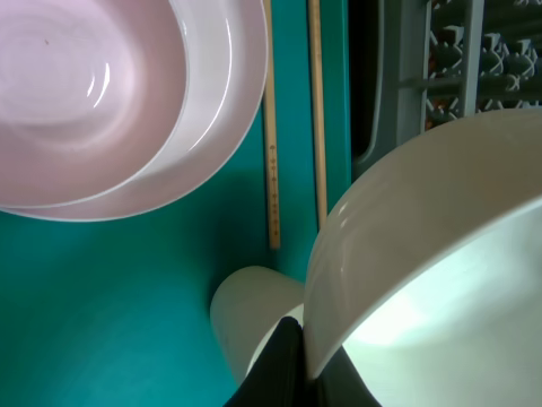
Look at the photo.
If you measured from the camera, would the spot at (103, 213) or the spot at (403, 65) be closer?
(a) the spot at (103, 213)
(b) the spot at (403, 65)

a

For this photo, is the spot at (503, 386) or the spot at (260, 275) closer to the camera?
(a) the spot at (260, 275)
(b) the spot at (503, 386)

b

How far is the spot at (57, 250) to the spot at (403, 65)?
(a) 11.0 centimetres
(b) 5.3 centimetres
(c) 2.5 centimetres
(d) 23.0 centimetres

d

